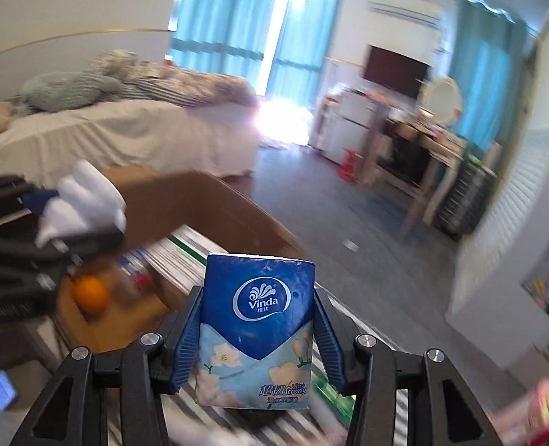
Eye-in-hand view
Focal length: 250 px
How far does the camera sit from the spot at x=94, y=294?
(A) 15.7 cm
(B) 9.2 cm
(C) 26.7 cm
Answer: C
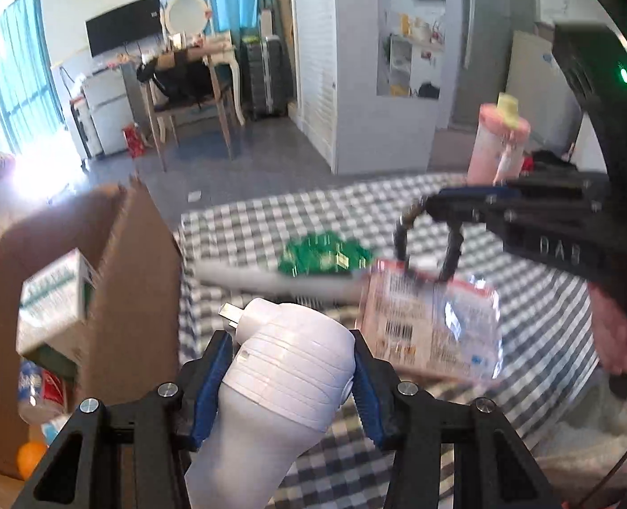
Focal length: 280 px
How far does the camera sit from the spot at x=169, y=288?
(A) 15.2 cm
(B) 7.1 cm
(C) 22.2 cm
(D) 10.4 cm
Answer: C
